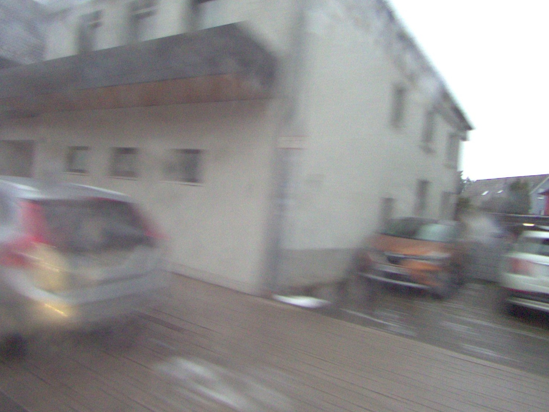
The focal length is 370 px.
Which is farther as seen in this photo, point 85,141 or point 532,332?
point 85,141

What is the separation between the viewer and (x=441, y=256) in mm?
7379

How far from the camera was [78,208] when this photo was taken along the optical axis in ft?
10.6

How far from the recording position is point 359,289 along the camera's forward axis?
24.8ft

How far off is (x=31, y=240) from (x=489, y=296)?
9.01 m

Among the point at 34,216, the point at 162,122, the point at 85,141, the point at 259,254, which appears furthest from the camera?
the point at 85,141

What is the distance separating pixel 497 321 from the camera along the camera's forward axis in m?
6.45

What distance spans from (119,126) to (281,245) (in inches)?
174

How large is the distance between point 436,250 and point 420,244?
357 mm

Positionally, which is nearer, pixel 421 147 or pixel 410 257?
pixel 410 257

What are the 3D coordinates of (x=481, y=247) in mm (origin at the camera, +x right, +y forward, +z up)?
(6163, 11239, -1183)

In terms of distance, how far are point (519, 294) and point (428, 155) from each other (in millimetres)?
7215

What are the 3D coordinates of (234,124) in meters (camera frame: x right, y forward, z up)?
(-0.70, 6.36, 1.35)

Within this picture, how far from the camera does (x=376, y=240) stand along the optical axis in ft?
26.5

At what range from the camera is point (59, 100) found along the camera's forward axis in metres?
8.70

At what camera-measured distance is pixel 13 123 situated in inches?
428

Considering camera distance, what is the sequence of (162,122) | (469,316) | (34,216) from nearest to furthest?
(34,216) < (469,316) < (162,122)

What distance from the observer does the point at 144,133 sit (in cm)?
744

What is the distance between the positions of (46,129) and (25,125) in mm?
1922

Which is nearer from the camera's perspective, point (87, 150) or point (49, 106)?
point (87, 150)

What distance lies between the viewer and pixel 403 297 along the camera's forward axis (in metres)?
7.36

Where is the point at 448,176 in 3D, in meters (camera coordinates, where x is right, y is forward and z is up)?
(7.12, 15.41, 1.15)

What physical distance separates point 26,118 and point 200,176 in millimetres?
7244
